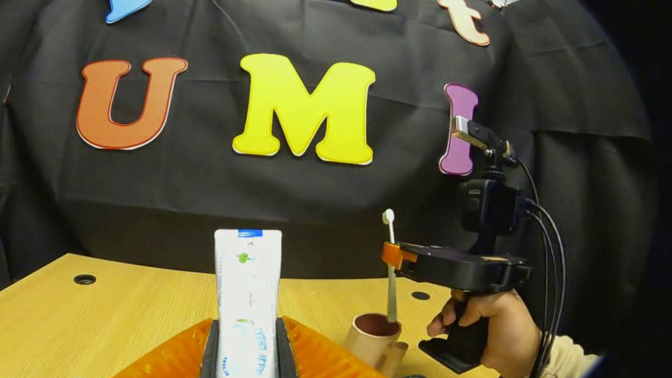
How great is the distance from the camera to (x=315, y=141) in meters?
0.67

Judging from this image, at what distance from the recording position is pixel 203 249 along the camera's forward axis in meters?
0.59

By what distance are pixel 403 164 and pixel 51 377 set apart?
86.2cm

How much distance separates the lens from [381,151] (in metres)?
0.73

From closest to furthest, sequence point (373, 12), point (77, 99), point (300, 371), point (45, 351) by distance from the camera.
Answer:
point (300, 371), point (45, 351), point (77, 99), point (373, 12)

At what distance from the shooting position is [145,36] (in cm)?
50.7

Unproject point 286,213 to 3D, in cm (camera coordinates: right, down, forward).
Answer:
(-11.6, 6.6, 65.2)

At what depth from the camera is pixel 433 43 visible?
78.7 centimetres

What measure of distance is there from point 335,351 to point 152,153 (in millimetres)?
620

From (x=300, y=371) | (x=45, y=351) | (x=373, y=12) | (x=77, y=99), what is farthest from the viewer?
(x=373, y=12)

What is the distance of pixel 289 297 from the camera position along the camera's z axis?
1.837 feet

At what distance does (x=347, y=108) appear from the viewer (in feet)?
2.26

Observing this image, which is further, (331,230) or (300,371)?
(331,230)

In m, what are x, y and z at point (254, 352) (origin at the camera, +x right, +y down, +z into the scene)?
(-0.030, 0.082, 0.102)

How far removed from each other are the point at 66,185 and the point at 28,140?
0.19 metres

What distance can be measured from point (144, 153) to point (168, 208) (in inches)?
6.23

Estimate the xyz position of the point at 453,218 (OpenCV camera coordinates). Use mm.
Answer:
(360, 89, 791)

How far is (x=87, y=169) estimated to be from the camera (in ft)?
1.53

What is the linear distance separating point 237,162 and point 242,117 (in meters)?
0.12

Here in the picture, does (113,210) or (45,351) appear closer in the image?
(45,351)

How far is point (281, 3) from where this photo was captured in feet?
2.04

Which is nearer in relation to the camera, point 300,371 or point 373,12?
point 300,371

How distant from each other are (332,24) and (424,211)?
2.085 feet
